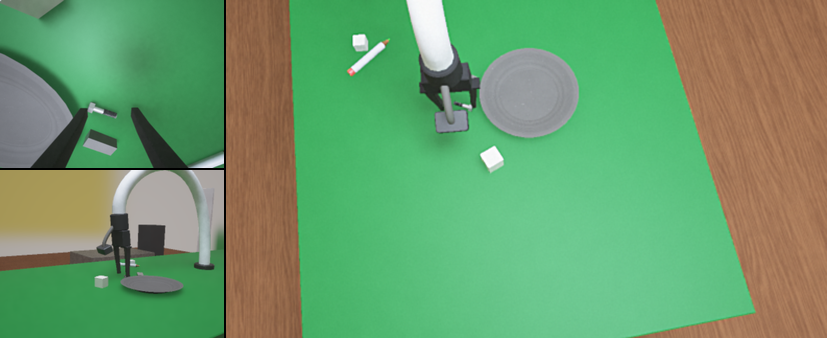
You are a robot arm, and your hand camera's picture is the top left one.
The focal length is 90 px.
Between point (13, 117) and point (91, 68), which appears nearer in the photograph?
point (91, 68)

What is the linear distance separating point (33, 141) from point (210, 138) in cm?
30.4

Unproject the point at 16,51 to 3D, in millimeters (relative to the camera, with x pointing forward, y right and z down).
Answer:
(93, -105, -36)

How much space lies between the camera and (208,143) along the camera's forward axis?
0.510 ft

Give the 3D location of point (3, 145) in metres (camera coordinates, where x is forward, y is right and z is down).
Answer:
(0.142, -0.181, 0.101)

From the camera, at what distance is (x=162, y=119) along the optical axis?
0.435 ft

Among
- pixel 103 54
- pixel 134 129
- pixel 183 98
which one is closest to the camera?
pixel 103 54

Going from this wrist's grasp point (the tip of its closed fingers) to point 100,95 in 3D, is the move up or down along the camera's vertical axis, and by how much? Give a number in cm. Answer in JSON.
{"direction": "up", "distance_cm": 2.1}

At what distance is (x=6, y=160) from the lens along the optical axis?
0.145m

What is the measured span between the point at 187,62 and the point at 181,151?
174 mm

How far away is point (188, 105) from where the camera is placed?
0.123 meters

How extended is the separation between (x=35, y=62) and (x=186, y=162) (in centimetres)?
31.8

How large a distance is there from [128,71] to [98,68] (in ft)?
0.117

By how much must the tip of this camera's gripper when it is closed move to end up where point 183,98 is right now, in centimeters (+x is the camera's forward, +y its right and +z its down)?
(0.9, 10.2, -1.6)

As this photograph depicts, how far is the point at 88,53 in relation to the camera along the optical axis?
0.312ft

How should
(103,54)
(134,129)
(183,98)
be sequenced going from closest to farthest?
1. (103,54)
2. (183,98)
3. (134,129)

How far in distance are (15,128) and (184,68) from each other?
25.2cm

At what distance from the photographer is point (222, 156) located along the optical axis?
0.157 metres

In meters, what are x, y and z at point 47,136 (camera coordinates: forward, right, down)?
(0.138, -0.104, 0.084)

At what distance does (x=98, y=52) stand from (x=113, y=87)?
4.5 cm

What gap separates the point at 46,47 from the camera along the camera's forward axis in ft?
0.302

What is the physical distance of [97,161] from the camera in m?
0.172

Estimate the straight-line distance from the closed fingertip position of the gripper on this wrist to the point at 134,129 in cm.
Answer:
6.4

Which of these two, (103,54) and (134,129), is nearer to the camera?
(103,54)

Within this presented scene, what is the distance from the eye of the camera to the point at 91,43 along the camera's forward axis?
0.299ft

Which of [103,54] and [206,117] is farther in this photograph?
[206,117]

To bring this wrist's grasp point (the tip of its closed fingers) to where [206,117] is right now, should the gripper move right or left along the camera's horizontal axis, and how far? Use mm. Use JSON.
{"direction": "right", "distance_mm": 150}
